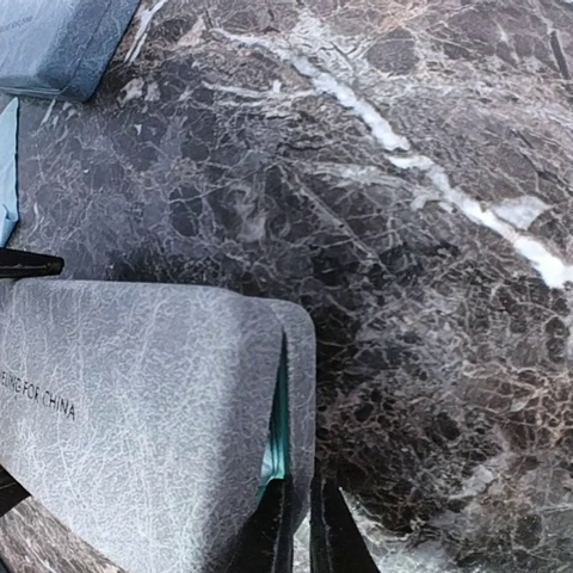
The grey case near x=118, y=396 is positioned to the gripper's left.
